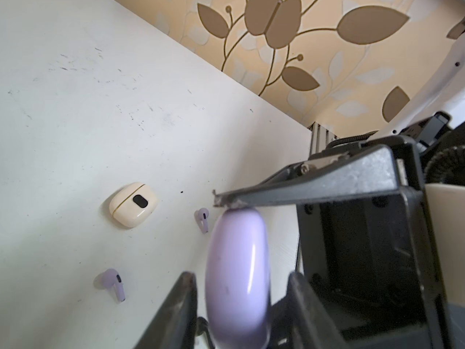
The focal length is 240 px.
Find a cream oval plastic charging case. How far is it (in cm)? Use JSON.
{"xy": [135, 201], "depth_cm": 29.3}
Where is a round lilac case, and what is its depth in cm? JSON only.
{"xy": [237, 277], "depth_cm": 7.8}
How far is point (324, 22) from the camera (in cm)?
60.4
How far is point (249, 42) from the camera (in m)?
0.679
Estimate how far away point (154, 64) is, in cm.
54.5
